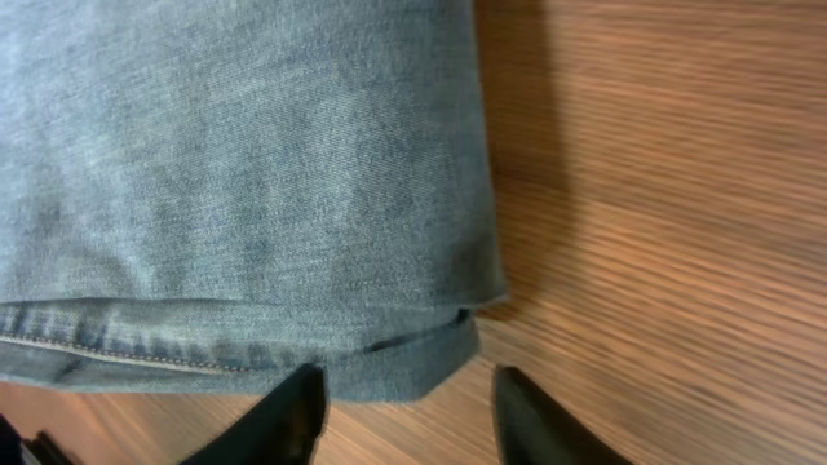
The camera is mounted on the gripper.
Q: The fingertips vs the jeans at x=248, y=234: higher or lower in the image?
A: lower
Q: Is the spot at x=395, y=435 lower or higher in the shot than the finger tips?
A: lower
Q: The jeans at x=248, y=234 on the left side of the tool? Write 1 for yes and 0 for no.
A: 1
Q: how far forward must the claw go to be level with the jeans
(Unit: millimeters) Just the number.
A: 58
